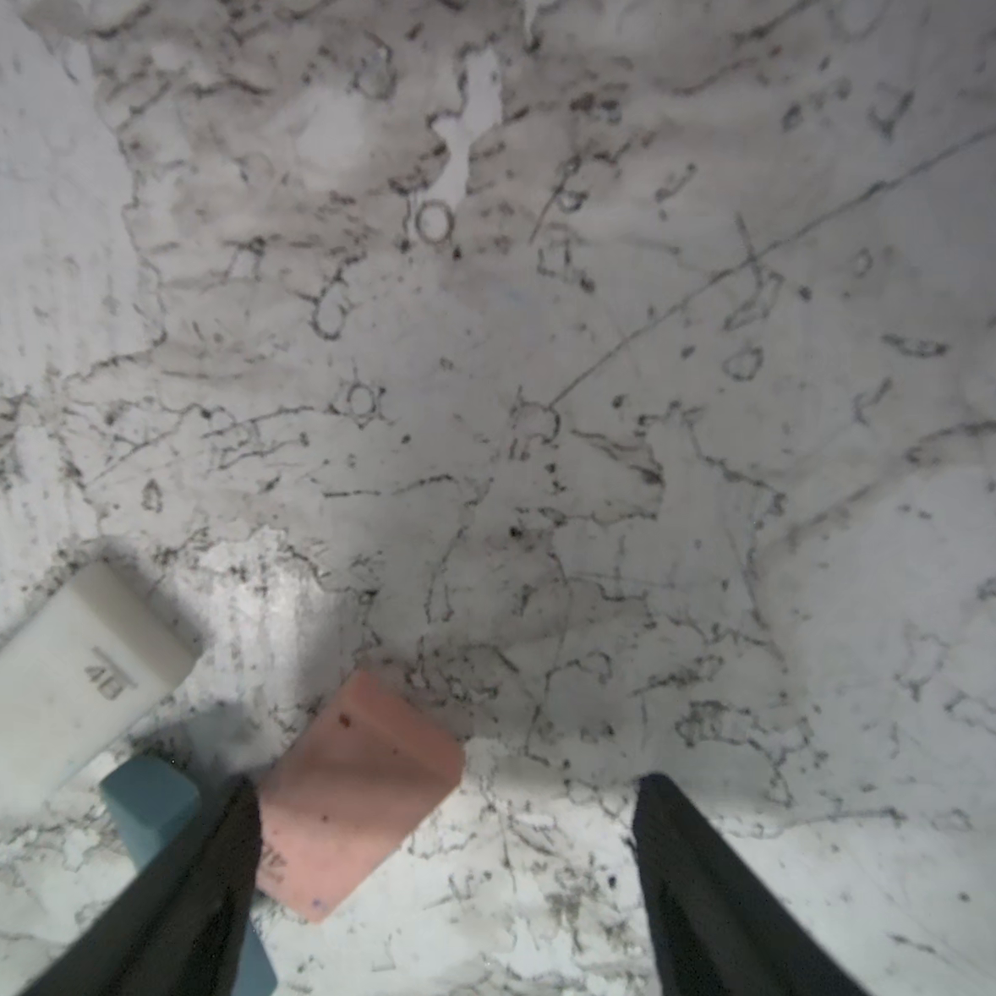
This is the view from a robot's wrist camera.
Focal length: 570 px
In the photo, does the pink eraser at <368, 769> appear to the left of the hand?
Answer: yes
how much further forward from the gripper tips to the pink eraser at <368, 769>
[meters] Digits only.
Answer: 0.006
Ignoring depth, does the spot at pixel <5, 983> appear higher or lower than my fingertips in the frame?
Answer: lower
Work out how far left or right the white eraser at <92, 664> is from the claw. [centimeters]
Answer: 6.3 left
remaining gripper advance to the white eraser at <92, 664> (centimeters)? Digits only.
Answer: 1.3
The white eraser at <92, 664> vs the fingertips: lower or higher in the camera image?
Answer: higher
